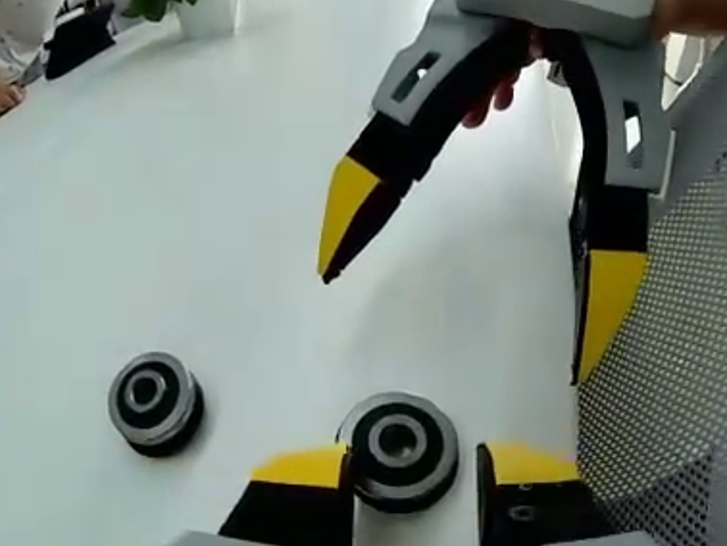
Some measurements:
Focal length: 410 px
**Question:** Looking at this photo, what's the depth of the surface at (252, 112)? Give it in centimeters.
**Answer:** 36.2 cm

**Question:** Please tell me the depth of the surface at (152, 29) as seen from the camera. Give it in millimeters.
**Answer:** 867 mm

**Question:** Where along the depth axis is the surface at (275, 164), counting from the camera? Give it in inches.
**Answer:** 11.4 in

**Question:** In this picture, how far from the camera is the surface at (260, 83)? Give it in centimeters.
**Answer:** 42.2 cm

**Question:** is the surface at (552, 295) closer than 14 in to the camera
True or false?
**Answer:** true

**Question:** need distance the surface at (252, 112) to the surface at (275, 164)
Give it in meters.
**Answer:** 0.113 m

